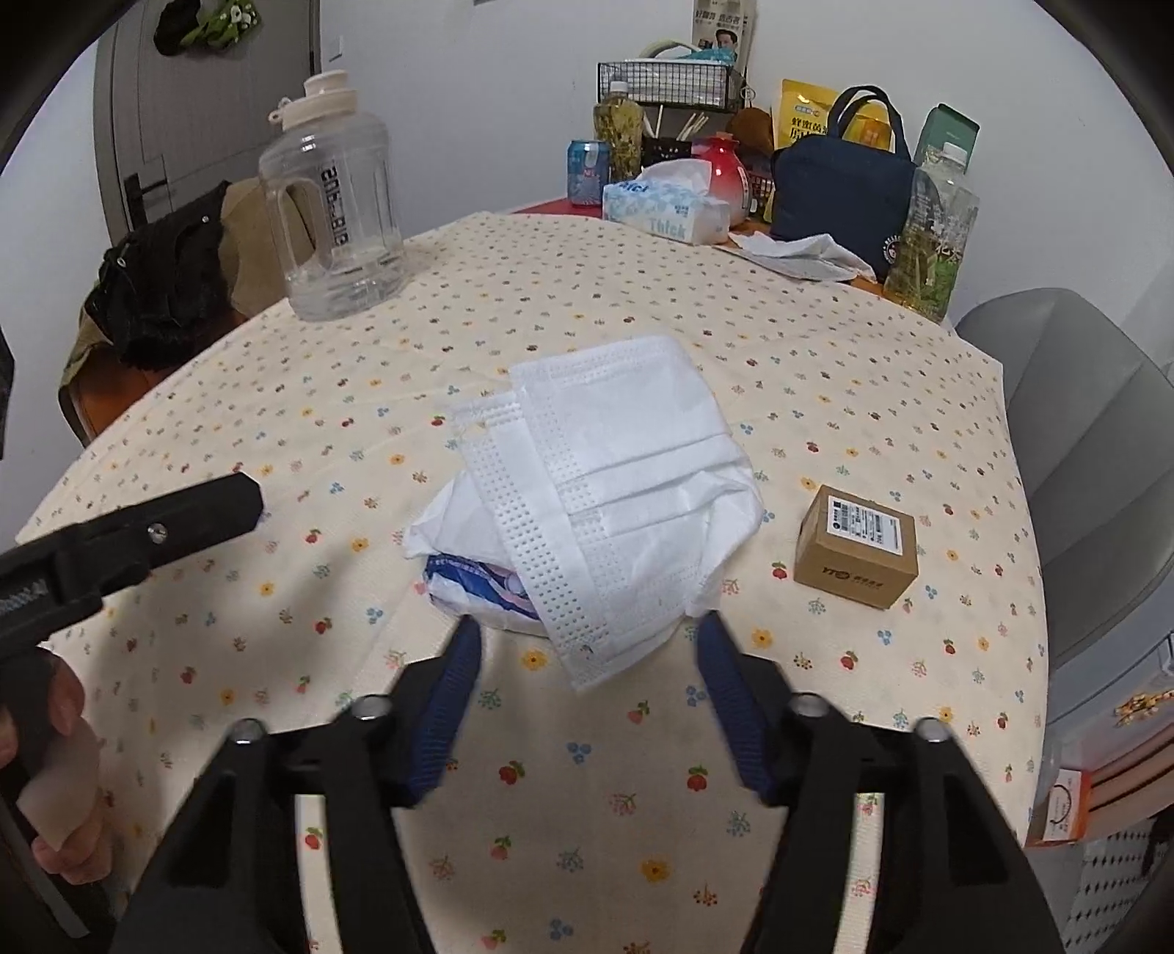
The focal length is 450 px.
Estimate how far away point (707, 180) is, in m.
0.411
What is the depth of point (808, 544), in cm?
15.3
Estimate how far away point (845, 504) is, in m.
0.156
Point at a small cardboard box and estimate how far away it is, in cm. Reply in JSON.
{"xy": [854, 546], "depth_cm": 14.4}
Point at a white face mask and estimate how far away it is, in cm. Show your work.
Location: (624, 491)
Opposite edges: (545, 359), (683, 614)
Apparent size = √((683 − 545)² + (614 − 359)²) = 290 px
Actual size ≈ 9.1 cm
Distance = focal length × actual size ÷ apparent size = 450 × 9.1 ÷ 290 = 14.1 cm
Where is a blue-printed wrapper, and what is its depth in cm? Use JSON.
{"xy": [478, 579], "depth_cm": 14.4}
